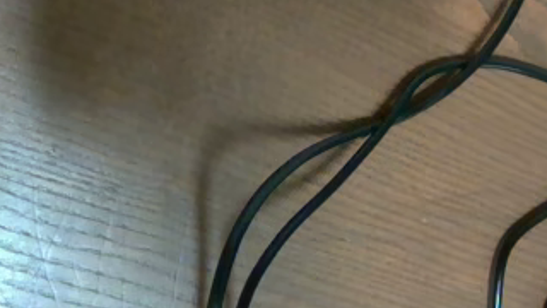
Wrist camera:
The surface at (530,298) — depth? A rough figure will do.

Approximately 27 cm

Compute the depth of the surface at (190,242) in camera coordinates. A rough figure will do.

Approximately 21 cm

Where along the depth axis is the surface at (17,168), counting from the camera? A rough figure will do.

Approximately 19 cm

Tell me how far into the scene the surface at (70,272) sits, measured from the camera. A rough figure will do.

Approximately 20 cm

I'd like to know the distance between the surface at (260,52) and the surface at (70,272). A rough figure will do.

Approximately 11 cm

